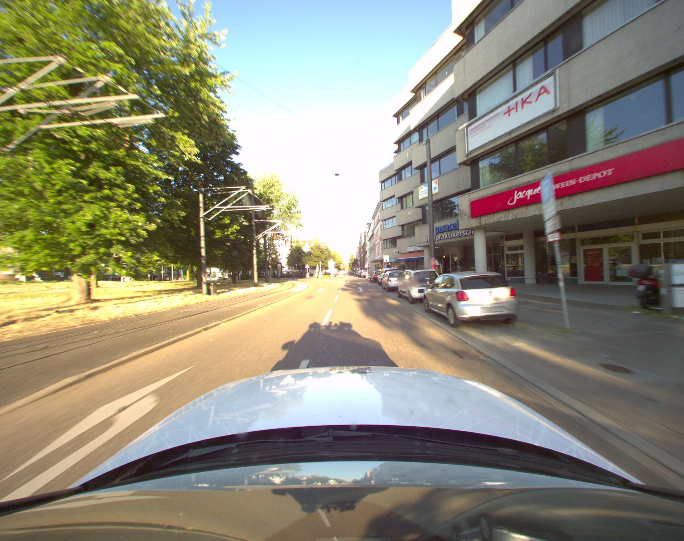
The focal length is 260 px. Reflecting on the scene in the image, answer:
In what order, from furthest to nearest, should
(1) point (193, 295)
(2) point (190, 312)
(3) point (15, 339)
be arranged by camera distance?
(1) point (193, 295) → (2) point (190, 312) → (3) point (15, 339)

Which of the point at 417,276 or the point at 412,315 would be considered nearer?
the point at 412,315

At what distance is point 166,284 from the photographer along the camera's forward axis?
96.0 feet

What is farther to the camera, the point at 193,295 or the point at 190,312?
the point at 193,295

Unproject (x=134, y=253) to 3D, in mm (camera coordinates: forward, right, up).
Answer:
(11951, -9928, 731)

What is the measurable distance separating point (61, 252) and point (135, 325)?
7757mm

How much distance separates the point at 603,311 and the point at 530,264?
35.2 ft

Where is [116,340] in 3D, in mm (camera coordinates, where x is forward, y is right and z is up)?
(6123, -5502, -1682)

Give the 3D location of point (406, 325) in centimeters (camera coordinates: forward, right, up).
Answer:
(732, 171, -159)

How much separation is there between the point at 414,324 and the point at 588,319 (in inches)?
170

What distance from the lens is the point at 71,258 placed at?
10.9 meters

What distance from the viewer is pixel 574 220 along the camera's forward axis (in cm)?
1321

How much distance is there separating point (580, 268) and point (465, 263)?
39.4 feet

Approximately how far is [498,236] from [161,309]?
70.0 feet

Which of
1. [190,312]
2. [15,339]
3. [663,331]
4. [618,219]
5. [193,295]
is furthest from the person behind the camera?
[193,295]

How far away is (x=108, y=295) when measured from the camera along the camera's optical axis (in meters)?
16.8

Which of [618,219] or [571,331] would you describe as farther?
[618,219]

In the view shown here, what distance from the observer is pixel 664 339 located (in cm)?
470

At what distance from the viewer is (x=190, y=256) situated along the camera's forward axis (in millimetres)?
22994

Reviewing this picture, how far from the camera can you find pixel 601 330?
559cm

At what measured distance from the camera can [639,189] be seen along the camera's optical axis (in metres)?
8.65

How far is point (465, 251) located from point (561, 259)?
11.9 m

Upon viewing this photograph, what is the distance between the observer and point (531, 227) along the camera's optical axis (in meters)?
15.4
